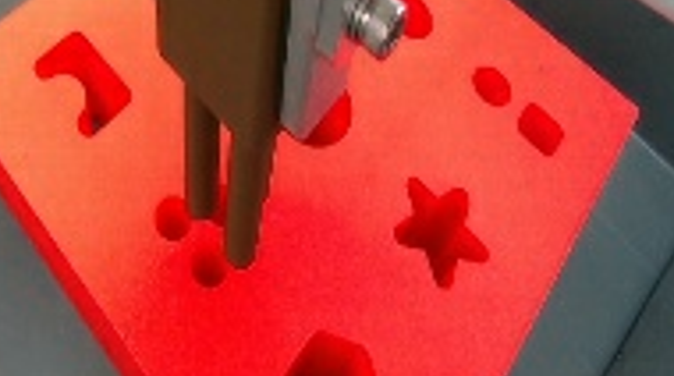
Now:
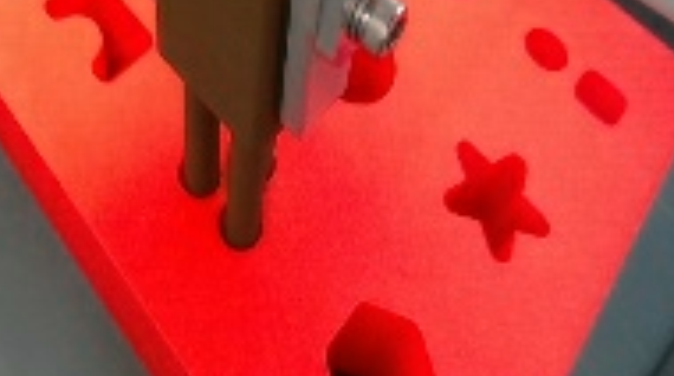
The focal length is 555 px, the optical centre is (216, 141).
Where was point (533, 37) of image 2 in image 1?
[480, 75]
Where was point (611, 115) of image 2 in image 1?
[549, 145]
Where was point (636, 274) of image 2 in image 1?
[580, 286]
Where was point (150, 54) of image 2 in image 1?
[130, 108]
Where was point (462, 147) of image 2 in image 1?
[412, 183]
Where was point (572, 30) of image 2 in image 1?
[517, 66]
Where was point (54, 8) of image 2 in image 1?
[43, 69]
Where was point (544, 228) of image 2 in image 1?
[484, 255]
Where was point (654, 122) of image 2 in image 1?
[587, 151]
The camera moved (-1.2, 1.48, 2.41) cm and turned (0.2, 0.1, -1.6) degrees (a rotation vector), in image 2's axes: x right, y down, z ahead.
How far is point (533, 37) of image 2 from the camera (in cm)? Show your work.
In image 1: (480, 75)
Lens distortion: small, but non-square pixels can throw off triangulation
Depth by eye: about 24.3 cm
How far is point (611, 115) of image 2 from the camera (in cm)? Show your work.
In image 1: (549, 145)
Lens distortion: small
Without the rotation = (549, 145) rotated by (-0.2, -0.1, 1.6) degrees = (547, 156)
Disparity in x = 547 - 611 = -64 px
Pixels from centre = 547 - 216 = 331 px
Depth = (focal length * move right - pixels from centre * move ahead) / disparity = (555 * (-1.2) - 331 * 2.41) / (-64) = (-666 - 797.71) / (-64) = -1463.71 / (-64) = 22.9 cm
